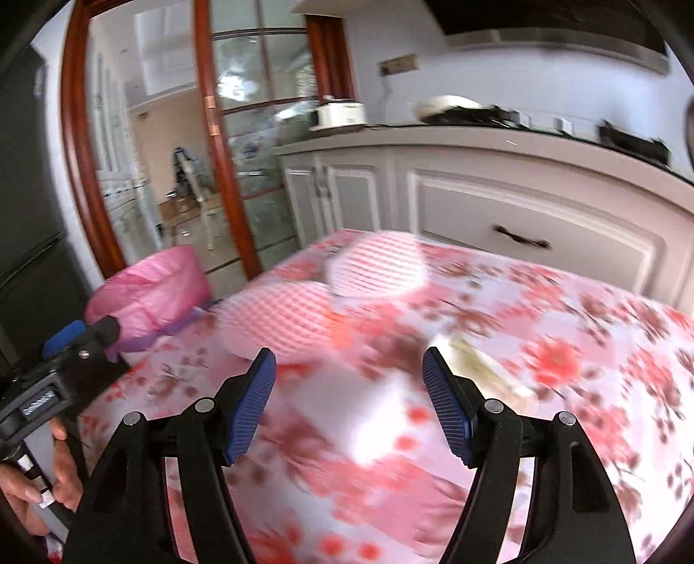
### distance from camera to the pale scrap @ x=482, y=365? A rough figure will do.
0.18m

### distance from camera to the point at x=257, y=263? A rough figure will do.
1.48m

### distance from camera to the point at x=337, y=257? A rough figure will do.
0.33m

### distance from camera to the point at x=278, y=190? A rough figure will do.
1.44m

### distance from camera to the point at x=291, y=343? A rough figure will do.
0.23m

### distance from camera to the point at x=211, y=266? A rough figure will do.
2.08m

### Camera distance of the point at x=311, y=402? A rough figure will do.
0.22m

